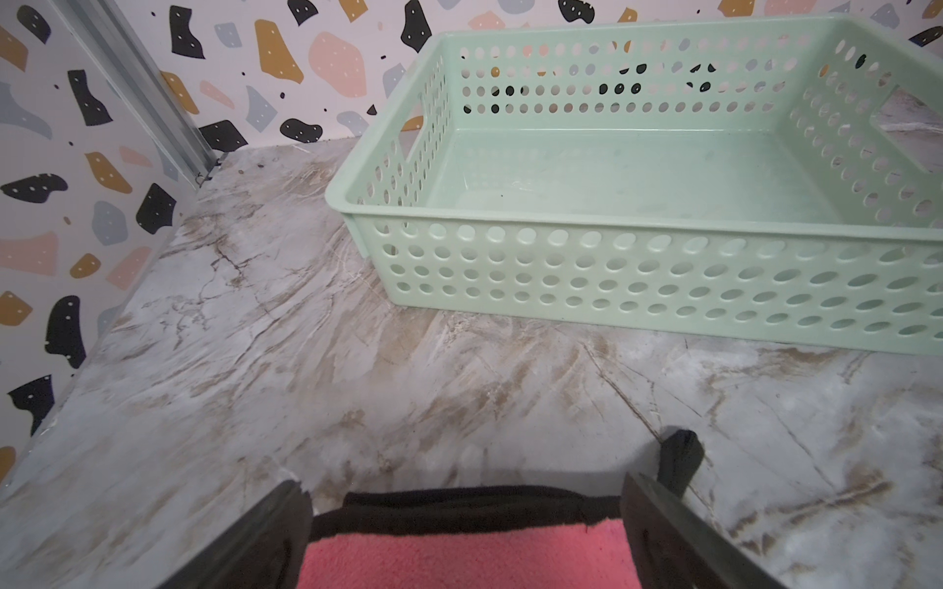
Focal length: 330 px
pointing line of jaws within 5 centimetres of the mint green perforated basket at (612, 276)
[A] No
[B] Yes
A
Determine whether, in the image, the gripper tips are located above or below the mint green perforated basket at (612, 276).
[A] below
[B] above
A
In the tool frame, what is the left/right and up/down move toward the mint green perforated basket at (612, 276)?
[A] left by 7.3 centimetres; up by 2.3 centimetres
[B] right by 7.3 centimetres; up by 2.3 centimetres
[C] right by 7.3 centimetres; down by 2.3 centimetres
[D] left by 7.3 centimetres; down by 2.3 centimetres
B
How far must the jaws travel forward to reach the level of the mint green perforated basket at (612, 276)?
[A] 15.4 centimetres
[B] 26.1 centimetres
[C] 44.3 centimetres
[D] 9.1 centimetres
D
